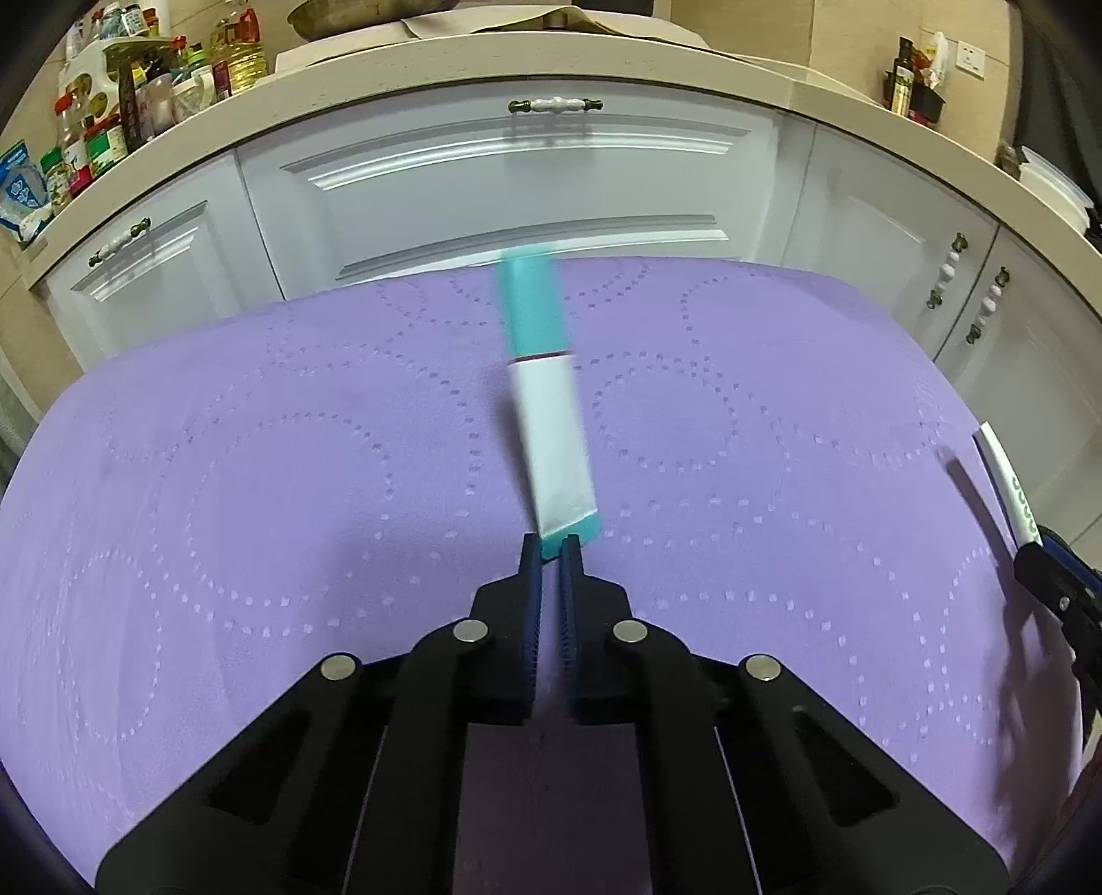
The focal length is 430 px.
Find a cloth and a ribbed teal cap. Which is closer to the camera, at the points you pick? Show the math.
Cloth: pixel (266, 492), depth ≈ 14.1 cm
Ribbed teal cap: pixel (525, 277), depth ≈ 12.1 cm
Comparison: 12.1 < 14.1
Closer: ribbed teal cap
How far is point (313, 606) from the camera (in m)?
0.114
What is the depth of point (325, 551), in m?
0.127
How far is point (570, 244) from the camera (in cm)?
57.8
